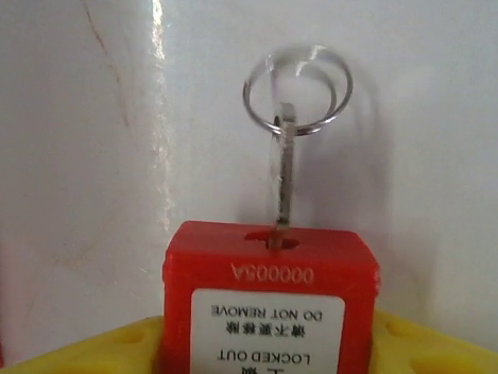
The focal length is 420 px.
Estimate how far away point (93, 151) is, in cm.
11.1
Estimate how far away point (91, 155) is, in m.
0.111
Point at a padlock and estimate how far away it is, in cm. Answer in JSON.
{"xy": [265, 343], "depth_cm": 7.3}
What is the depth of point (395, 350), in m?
0.072
